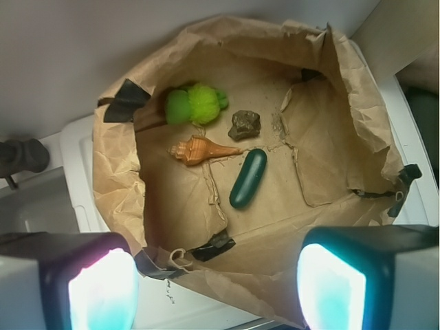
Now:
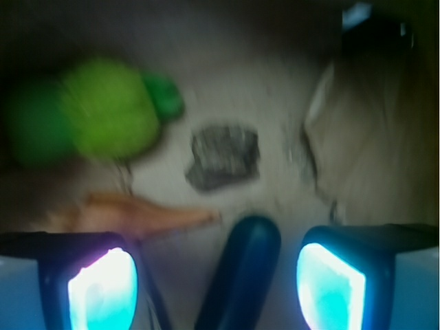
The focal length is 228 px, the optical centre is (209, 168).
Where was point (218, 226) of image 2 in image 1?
[241, 156]
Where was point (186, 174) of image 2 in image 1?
[228, 133]
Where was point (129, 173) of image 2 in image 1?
[204, 130]
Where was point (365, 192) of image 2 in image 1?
[309, 145]
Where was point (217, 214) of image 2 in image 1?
[241, 151]
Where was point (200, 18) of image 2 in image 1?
[238, 67]
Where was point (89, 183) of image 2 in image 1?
[187, 134]
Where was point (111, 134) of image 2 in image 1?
[203, 112]
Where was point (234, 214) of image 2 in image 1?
[248, 151]
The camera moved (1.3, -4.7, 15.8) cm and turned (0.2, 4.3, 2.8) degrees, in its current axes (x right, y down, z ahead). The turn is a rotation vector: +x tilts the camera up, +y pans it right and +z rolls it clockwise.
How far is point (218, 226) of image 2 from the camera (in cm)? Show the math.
In image 1: (241, 156)
Lens distortion: small
With the camera's turn undone = (241, 156) rotated by (-0.2, -4.3, -2.8) degrees = (223, 156)
Disparity in y = 156 − 226 = -70 px
Pixels from centre = 156 − 168 = -12 px
Depth = (focal length × move down − pixels from centre × move ahead) ÷ disparity = (228 × (-4.7) − (-12) × 15.8) ÷ (-70) = (-1071.6 − (-189.6)) ÷ (-70) = -882 ÷ (-70) = 12.6 cm
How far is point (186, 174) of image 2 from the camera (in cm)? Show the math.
In image 1: (228, 133)
Lens distortion: small
With the camera's turn undone = (228, 133) rotated by (-0.2, -4.3, -2.8) degrees = (209, 133)
Disparity in y = 133 − 174 = -41 px
Pixels from centre = 133 − 168 = -35 px
Depth = (focal length × move down − pixels from centre × move ahead) ÷ disparity = (228 × (-4.7) − (-35) × 15.8) ÷ (-41) = (-1071.6 − (-553)) ÷ (-41) = -518.6 ÷ (-41) = 12.6 cm
